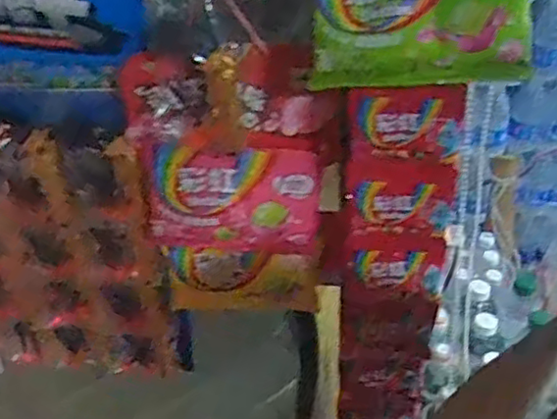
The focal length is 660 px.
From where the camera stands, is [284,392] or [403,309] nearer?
[403,309]

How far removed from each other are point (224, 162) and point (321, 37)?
0.16m

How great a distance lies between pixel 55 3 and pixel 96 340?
401mm

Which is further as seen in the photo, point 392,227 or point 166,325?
point 166,325

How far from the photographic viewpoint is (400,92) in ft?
1.65

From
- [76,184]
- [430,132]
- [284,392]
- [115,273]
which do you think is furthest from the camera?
[284,392]

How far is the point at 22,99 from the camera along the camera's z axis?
1.918 feet

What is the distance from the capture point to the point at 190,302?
0.71 metres

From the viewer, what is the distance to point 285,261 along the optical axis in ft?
2.19

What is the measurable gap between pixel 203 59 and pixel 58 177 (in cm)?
19.1

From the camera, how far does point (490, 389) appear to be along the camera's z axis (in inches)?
17.00

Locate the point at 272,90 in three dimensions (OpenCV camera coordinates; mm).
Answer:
(-5, -101, 556)

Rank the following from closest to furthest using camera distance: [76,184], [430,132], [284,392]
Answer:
1. [430,132]
2. [76,184]
3. [284,392]

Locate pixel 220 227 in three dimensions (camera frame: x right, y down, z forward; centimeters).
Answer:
(-5.5, 1.6, 61.7)

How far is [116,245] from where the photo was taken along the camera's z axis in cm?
66.4

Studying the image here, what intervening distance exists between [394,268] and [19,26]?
1.295 feet

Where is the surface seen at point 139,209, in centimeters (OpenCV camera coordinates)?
(-13.2, 0.0, 62.5)

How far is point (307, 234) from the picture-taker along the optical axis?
62.1 cm

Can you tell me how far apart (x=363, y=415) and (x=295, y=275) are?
203mm

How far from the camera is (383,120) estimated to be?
52.1 cm

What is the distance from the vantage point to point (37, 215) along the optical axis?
0.64 meters

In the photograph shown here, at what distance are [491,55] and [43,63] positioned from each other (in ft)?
1.23

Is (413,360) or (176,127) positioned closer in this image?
(176,127)
